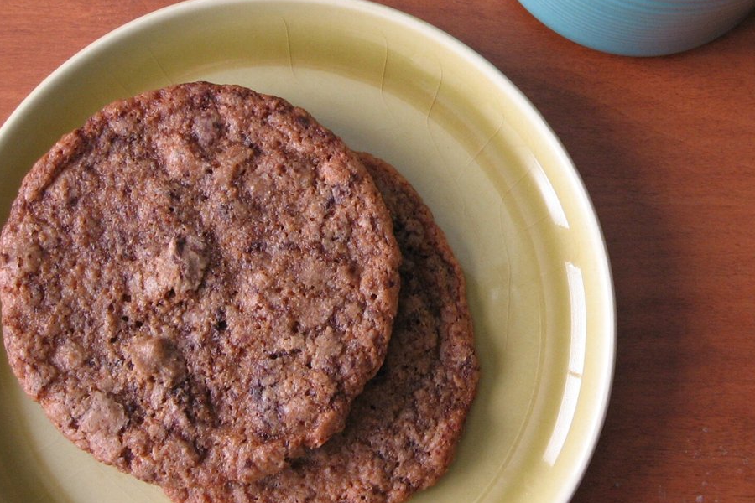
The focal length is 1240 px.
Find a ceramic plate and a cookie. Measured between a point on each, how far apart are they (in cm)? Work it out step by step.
Ceramic plate: pixel (512, 323), depth ≈ 33.7 cm
Cookie: pixel (198, 284), depth ≈ 31.5 cm
Offset across the image ≈ 8.1 cm
Depth offset = 33.7 - 31.5 = 2.2 cm
Distance = √(offset across the image² + depth offset²) = √(8.1² + 2.2²) = 8.4 cm
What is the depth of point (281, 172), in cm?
31.9
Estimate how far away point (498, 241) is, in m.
0.34
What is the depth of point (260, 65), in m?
0.34
